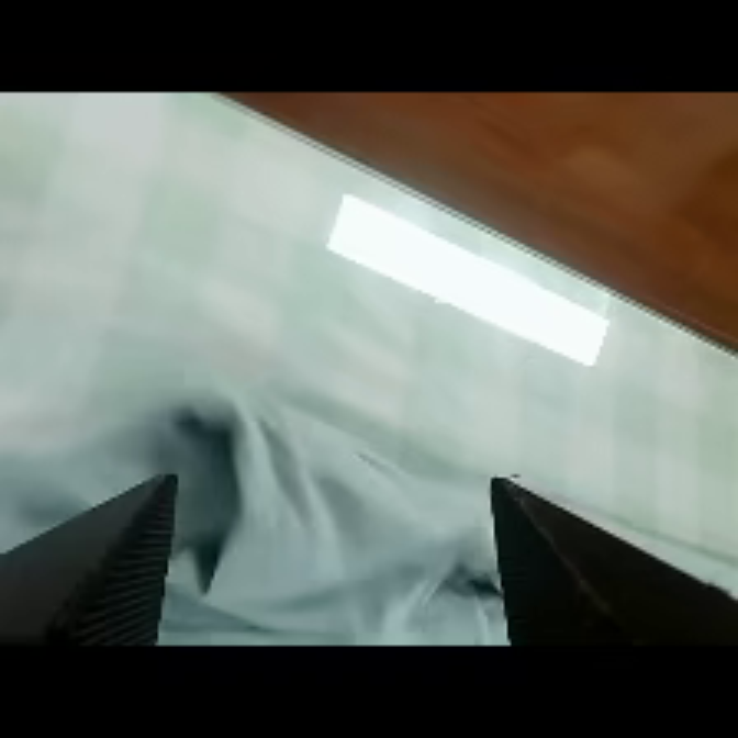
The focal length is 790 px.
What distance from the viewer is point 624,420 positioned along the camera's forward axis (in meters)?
0.485

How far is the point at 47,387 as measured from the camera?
31.5 centimetres

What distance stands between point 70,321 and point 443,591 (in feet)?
0.710

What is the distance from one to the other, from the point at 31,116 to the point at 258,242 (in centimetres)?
11.1

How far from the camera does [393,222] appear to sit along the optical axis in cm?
42.2

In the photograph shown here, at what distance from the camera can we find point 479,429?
0.426 meters

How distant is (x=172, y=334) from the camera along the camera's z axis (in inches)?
13.66

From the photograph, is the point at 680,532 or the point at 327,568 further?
the point at 680,532

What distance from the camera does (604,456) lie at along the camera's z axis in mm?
470

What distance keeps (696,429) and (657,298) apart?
0.090m

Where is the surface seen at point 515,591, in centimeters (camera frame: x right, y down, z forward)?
(2.4, 3.0, 11.2)

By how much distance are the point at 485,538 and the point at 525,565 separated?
31.1 cm

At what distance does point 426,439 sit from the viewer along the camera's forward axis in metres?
0.406

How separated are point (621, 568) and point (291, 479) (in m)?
0.278

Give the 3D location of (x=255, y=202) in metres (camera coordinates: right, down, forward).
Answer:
(-0.043, -0.086, 0.381)

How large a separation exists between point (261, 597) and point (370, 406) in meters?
0.107

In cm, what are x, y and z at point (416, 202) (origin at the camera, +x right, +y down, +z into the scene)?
(4.0, -9.8, 43.3)

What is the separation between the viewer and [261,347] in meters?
0.368

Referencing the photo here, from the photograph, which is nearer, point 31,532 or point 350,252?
point 31,532

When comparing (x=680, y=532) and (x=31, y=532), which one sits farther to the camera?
(x=680, y=532)

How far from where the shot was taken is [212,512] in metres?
0.338
